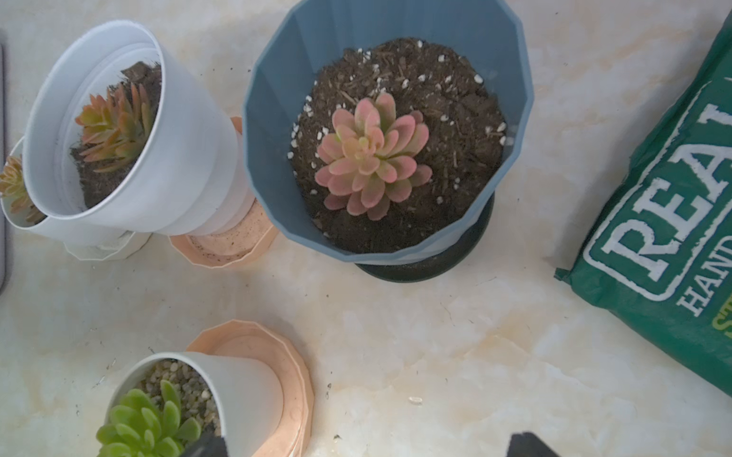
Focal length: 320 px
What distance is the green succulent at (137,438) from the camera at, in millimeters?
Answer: about 164 millimeters
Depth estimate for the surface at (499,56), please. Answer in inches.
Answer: about 6 inches
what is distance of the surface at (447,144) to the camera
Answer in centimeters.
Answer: about 17 centimeters
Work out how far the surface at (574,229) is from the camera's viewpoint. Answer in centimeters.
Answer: about 22 centimeters
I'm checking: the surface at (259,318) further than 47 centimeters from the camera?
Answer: nope
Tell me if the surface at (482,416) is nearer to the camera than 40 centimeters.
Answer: yep
